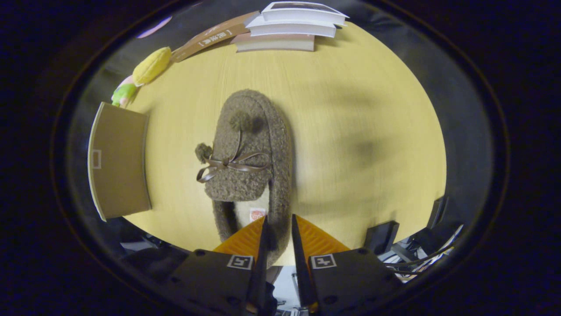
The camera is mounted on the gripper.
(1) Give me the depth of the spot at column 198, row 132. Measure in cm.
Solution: roughly 21.1 cm
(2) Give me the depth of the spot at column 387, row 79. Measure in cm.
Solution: roughly 18.6 cm
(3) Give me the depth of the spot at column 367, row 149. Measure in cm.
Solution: roughly 19.3 cm
